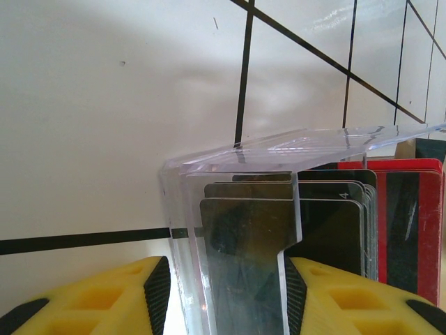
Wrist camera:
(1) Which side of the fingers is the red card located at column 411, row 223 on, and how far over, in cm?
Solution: Right 7.3 cm.
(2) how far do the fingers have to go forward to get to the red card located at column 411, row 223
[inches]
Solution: ~0.7 in.
